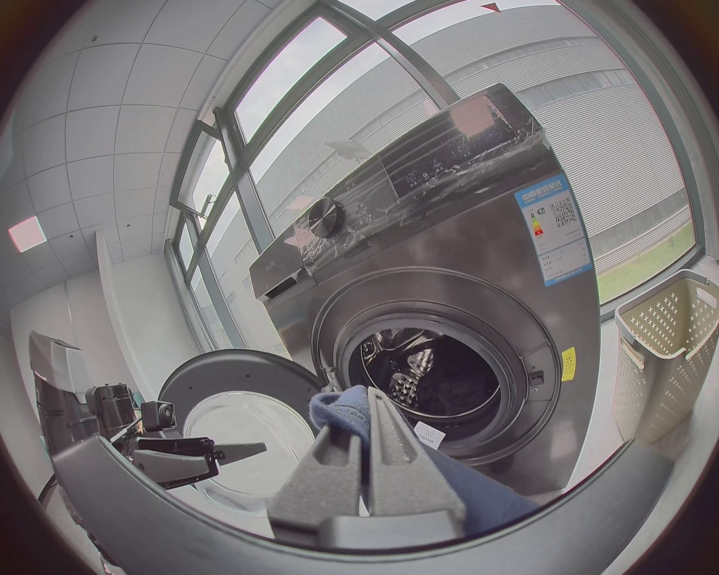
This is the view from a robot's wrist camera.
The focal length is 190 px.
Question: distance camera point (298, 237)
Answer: 32.1 centimeters from the camera.

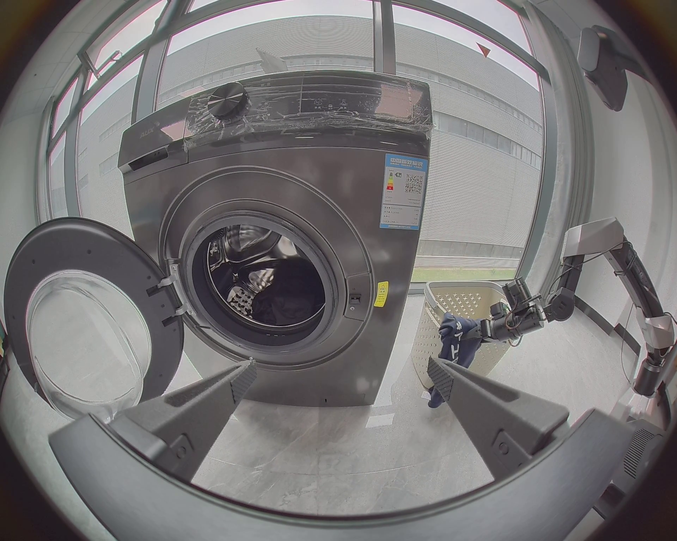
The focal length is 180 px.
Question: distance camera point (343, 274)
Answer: 32.0 centimeters from the camera.

